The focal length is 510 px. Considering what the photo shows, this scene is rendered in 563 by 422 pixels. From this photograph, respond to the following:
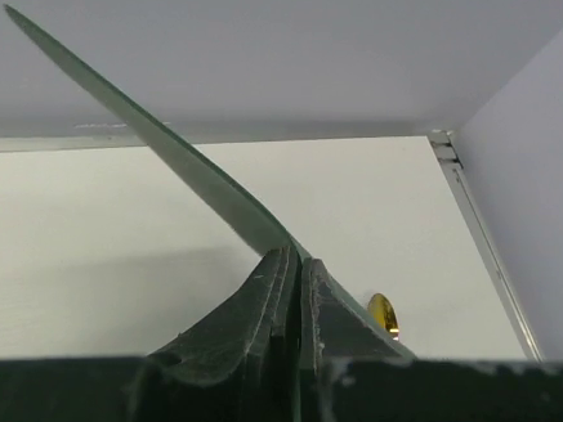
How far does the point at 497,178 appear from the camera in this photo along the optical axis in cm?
73.2

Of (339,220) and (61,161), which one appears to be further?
(339,220)

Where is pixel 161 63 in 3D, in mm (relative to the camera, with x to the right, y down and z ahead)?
(-119, -148, 512)

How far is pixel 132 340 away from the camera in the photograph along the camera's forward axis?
1.580 ft

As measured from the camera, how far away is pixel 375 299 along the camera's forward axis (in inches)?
22.08

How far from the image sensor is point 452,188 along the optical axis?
73.8 centimetres

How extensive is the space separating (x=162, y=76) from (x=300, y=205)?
0.705 ft

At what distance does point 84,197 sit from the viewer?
53.4 centimetres

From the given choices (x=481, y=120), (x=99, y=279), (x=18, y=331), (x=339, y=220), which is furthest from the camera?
(x=481, y=120)

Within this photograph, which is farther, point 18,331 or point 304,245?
point 304,245

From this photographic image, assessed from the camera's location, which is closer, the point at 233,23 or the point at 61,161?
the point at 233,23

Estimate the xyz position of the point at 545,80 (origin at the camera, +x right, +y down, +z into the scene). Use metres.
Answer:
(0.351, -0.174, 0.642)

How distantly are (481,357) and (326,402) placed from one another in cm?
63.7

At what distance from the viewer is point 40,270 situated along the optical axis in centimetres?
48.7

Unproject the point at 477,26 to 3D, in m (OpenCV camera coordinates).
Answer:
(0.228, -0.215, 0.569)

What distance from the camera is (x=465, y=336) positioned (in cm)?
60.4

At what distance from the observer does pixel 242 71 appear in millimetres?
552

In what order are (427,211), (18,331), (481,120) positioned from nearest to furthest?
(18,331), (427,211), (481,120)

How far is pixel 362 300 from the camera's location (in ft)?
1.907

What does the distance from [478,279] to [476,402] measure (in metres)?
0.676

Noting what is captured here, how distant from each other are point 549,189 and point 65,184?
0.595 m

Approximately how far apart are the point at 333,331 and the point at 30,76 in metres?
0.493

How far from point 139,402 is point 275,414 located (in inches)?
2.12
